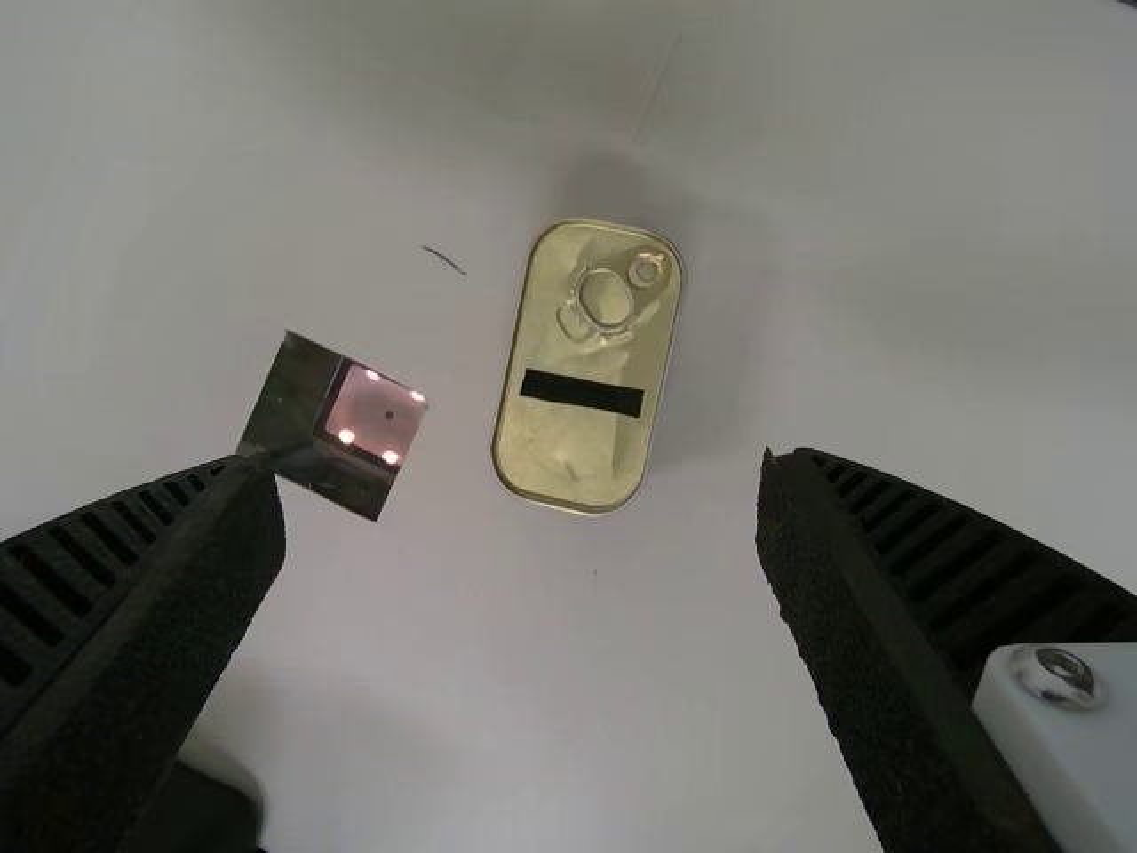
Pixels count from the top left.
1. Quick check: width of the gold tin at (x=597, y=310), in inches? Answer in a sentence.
In reality, the gold tin at (x=597, y=310) is 2.1 in wide.
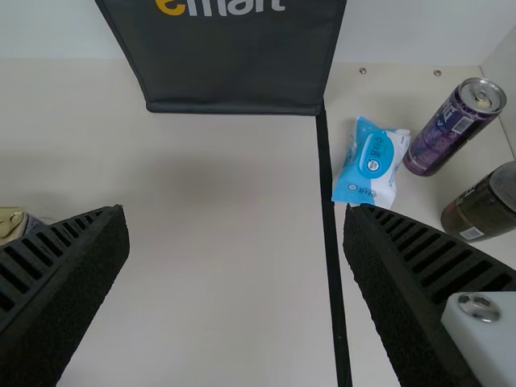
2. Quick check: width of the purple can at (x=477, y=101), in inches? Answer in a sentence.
In reality, the purple can at (x=477, y=101) is 2.2 in wide.
